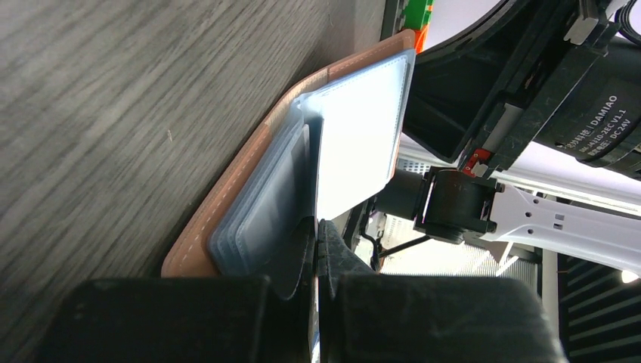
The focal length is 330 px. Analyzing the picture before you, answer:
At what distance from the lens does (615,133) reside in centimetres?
14.4

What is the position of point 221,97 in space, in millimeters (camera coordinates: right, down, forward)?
(-27, -23, 89)

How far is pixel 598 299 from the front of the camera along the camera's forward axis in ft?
9.02

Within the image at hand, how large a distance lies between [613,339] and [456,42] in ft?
11.20

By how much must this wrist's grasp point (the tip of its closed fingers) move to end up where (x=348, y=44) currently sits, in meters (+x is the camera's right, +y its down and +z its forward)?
(0.020, -0.099, 0.042)

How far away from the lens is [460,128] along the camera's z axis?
0.18 meters

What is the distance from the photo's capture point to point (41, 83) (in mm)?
48

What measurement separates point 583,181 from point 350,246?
0.56m

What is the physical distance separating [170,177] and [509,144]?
0.16 meters

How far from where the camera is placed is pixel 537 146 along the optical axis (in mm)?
631

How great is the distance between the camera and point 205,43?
78mm

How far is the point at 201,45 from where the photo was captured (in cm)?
7.7

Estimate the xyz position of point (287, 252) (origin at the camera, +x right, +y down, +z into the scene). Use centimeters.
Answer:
(-1.0, 2.1, 9.8)

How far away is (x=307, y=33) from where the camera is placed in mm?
132

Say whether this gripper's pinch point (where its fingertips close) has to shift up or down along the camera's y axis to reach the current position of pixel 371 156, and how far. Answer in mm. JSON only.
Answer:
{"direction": "up", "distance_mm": 33}

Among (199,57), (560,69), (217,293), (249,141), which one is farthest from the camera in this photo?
(560,69)

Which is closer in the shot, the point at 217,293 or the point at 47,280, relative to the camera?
the point at 217,293

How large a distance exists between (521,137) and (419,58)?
0.07 meters

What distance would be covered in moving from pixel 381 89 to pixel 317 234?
8.0 cm

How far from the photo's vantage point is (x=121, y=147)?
0.207 ft

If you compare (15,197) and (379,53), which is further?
(379,53)

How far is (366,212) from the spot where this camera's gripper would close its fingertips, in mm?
275

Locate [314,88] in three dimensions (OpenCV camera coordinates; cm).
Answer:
(-0.3, -3.8, 13.4)

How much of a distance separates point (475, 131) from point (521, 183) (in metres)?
0.60

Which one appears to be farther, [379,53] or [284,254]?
[379,53]

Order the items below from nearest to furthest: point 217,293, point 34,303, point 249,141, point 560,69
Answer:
point 217,293 < point 34,303 < point 249,141 < point 560,69

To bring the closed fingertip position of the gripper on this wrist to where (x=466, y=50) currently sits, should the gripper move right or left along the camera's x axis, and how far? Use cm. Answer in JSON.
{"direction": "right", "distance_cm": 7.5}
